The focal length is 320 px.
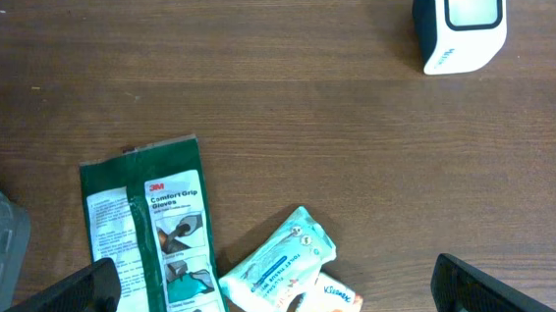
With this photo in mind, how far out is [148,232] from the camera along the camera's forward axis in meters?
0.34

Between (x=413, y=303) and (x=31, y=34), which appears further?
(x=31, y=34)

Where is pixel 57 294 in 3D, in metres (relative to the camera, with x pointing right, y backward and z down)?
(-0.049, -0.069, 0.031)

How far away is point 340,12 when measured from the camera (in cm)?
45.4

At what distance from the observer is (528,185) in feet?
1.31

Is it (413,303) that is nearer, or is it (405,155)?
(413,303)

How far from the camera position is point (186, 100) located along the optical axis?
0.40 meters

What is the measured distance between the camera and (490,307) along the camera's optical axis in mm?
71

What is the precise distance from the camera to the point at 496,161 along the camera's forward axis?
40.5 cm

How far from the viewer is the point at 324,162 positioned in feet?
1.28

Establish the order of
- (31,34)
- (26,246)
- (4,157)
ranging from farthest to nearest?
1. (31,34)
2. (4,157)
3. (26,246)

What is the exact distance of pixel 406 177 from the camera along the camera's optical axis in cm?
39.2

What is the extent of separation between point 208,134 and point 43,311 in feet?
1.10

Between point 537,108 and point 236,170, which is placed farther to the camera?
point 537,108

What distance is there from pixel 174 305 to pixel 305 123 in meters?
0.25

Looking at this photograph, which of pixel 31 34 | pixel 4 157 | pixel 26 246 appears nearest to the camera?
pixel 26 246

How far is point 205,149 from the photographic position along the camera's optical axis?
386mm

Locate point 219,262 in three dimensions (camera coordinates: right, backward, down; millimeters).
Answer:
(-65, -351, 118)

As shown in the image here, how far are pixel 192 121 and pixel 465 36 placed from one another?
0.34 m

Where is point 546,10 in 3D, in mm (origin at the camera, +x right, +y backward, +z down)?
(403, -478, -219)

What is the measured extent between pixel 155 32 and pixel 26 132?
20.1 cm

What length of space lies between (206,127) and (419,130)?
27.1cm

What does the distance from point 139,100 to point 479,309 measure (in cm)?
40.7
